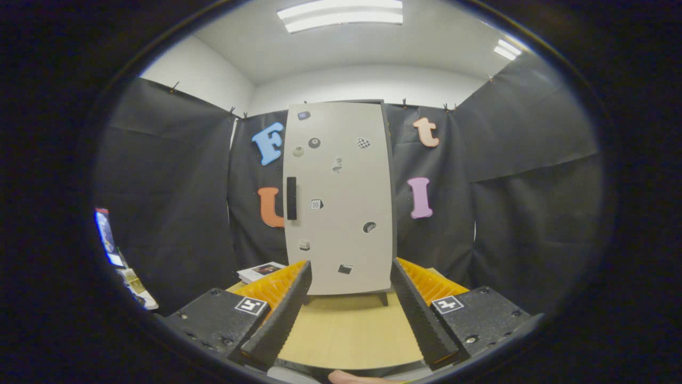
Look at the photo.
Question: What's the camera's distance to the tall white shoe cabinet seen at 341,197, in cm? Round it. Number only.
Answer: 44

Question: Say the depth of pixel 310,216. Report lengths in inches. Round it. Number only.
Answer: 17

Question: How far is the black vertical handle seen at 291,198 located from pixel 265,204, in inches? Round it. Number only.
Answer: 21

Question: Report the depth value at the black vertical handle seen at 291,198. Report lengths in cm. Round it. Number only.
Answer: 43

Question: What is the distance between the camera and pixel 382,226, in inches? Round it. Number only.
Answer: 17

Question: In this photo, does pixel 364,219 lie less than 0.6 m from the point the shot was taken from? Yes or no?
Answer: Yes

